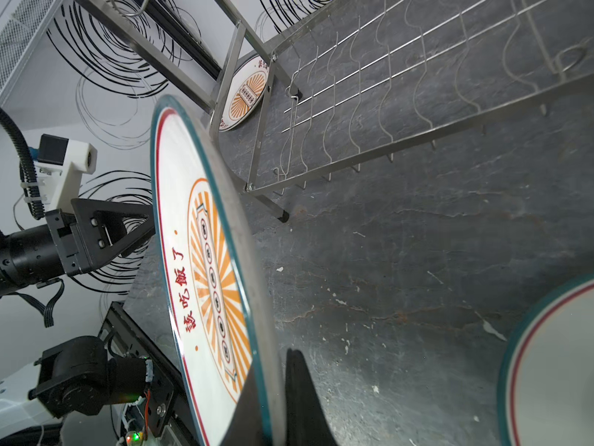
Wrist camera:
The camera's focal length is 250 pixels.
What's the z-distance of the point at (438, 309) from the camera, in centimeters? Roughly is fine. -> The camera is 23cm from the point at (438, 309).
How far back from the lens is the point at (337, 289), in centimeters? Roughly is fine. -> The depth is 29cm.
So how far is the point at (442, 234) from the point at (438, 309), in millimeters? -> Roughly 64mm.
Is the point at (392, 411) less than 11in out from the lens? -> Yes
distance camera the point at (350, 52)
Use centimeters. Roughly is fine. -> 42cm.
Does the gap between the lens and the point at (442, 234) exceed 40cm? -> No
